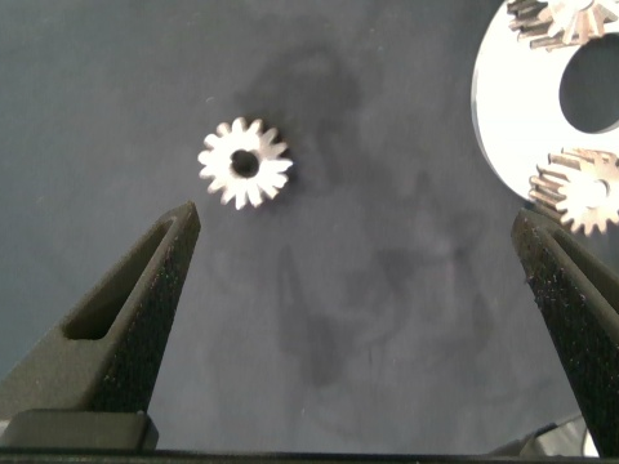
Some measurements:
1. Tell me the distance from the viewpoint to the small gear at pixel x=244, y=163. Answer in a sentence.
The small gear at pixel x=244, y=163 lies at roughly 0.208 m from the camera.
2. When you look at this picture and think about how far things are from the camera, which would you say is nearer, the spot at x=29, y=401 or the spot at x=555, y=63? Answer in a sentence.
Looking at the spot at x=29, y=401 and the spot at x=555, y=63, what sits nearer the lens is the spot at x=29, y=401.
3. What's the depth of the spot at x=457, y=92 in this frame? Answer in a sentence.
The distance between the lens and the spot at x=457, y=92 is 0.220 m.
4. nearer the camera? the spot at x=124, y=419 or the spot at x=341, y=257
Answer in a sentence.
Between the spot at x=124, y=419 and the spot at x=341, y=257, the one that comes first in depth is the spot at x=124, y=419.
